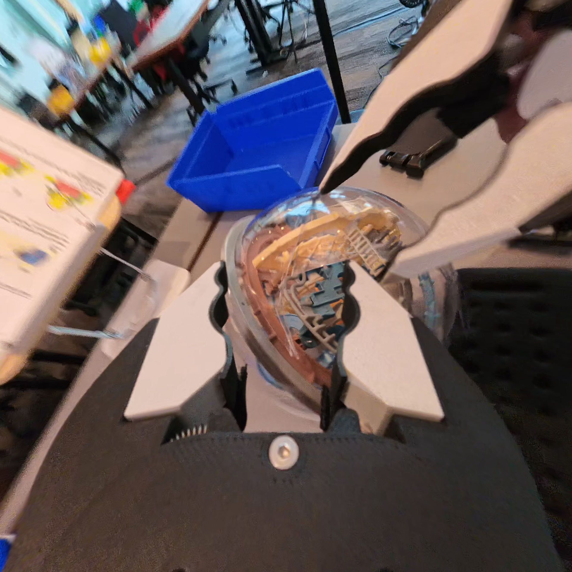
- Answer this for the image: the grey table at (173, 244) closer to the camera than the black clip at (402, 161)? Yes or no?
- No
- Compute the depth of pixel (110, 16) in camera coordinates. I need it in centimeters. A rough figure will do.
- Roughly 198 cm from the viewpoint.
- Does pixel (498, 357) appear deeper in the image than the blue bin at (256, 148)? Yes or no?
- No
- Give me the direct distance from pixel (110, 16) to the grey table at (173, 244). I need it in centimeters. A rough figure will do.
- roughly 281 cm
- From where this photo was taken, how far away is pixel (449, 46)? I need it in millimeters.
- Close to 98 mm.
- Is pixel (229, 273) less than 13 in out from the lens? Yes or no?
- Yes
